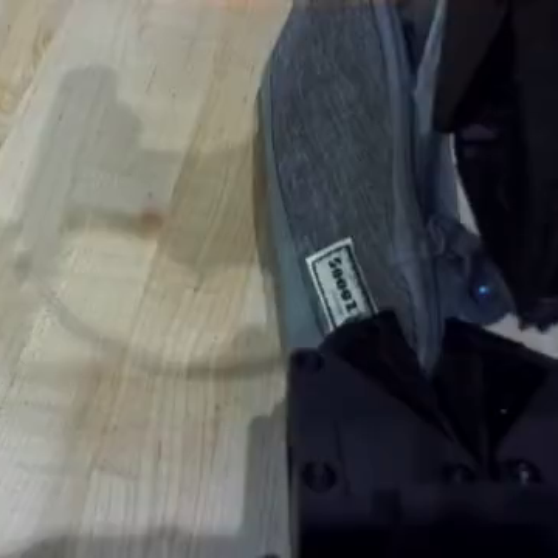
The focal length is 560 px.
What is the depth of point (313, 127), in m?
0.24
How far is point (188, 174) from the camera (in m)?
0.29
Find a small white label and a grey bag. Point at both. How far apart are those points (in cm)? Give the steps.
Small white label: pixel (334, 268), depth ≈ 22.1 cm
Grey bag: pixel (378, 253), depth ≈ 21.7 cm
Gap in the image plane ≈ 1.8 cm
Depth gap = 22.1 − 21.7 = 0.4 cm
Distance = √(gap in the image plane² + depth gap²) = √(1.8² + 0.4²) = 1.8 cm
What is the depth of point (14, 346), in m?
0.23
